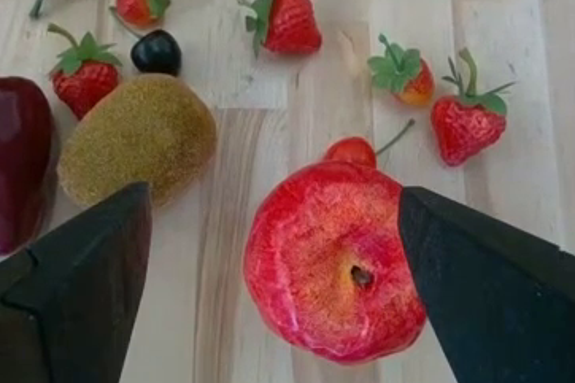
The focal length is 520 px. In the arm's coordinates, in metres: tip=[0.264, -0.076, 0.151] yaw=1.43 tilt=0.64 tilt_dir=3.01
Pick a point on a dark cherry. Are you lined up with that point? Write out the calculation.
Dark cherry: pixel (156, 56)
Going straight down, the gripper lands at: (259, 235)
Offset right in the picture ≈ -0.047 m
Offset up in the picture ≈ 0.088 m
Picture right, in the arm's axes = (cos(yaw), sin(yaw)) = (cos(1.43), sin(1.43)) = (0.140, 0.990)
Picture up, in the arm's axes = (-sin(yaw), cos(yaw)) = (-0.990, 0.140)
Move = offset right × picture right + offset up × picture up = -0.047 × (0.140, 0.990) + 0.088 × (-0.990, 0.140) = (-0.094, -0.034) m
Goal = tip + move = (0.264, -0.076) + (-0.094, -0.034) = (0.170, -0.110) m
Distance to move = √((-0.094)² + (-0.034)²) = 0.100 m
Lined up (within 0.02 m)? 0.100 ≥ 0.02, so no
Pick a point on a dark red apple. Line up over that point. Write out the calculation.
Dark red apple: pixel (326, 267)
Going straight down, the gripper lands at: (259, 235)
Offset right in the picture ≈ 0.024 m
Offset up in the picture ≈ -0.012 m
Picture right, in the arm's axes = (cos(yaw), sin(yaw)) = (cos(1.43), sin(1.43)) = (0.140, 0.990)
Picture up, in the arm's axes = (-sin(yaw), cos(yaw)) = (-0.990, 0.140)
Move = offset right × picture right + offset up × picture up = 0.024 × (0.140, 0.990) + (-0.012) × (-0.990, 0.140) = (0.015, 0.022) m
Goal = tip + move = (0.264, -0.076) + (0.015, 0.022) = (0.279, -0.054) m
Distance to move = √(0.015² + 0.022²) = 0.027 m
Lined up before the move (within 0.02 m)? 0.027 ≥ 0.02, so no
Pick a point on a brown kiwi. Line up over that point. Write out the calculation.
Brown kiwi: pixel (142, 137)
Going straight down, the gripper lands at: (259, 235)
Offset right in the picture ≈ -0.047 m
Offset up in the picture ≈ 0.040 m
Picture right, in the arm's axes = (cos(yaw), sin(yaw)) = (cos(1.43), sin(1.43)) = (0.140, 0.990)
Picture up, in the arm's axes = (-sin(yaw), cos(yaw)) = (-0.990, 0.140)
Move = offset right × picture right + offset up × picture up = -0.047 × (0.140, 0.990) + 0.040 × (-0.990, 0.140) = (-0.046, -0.041) m
Goal = tip + move = (0.264, -0.076) + (-0.046, -0.041) = (0.218, -0.117) m
Distance to move = √((-0.046)² + (-0.041)²) = 0.062 m
Lined up before the move (within 0.02 m)? 0.062 ≥ 0.02, so no
